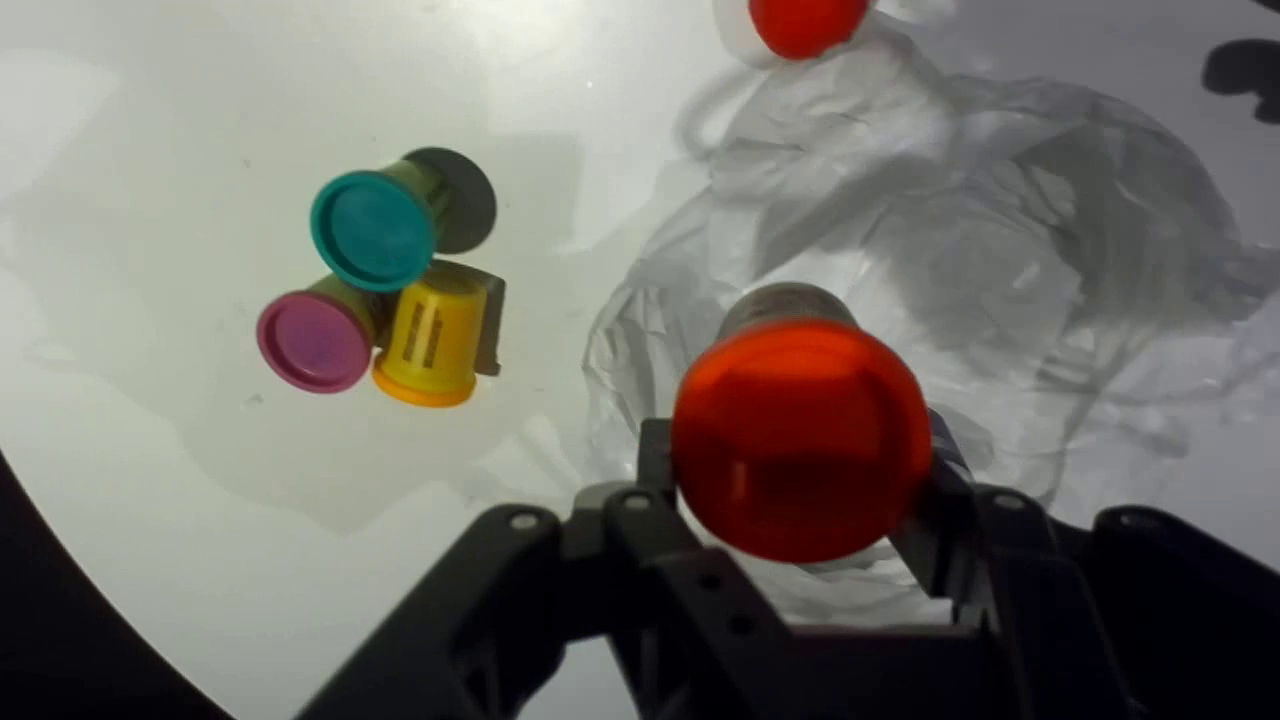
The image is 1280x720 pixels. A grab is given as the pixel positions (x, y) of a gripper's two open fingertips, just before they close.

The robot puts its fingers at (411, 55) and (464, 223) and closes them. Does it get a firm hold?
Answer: No

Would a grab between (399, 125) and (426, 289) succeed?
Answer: Yes

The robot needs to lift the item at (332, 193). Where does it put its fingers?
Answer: [[337, 145], [454, 273]]

